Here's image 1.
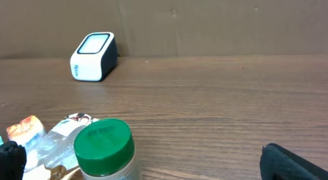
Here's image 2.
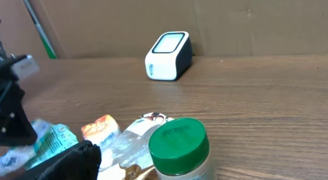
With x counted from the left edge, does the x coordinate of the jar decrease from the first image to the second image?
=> no
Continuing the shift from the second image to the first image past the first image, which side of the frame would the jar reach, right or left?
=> left
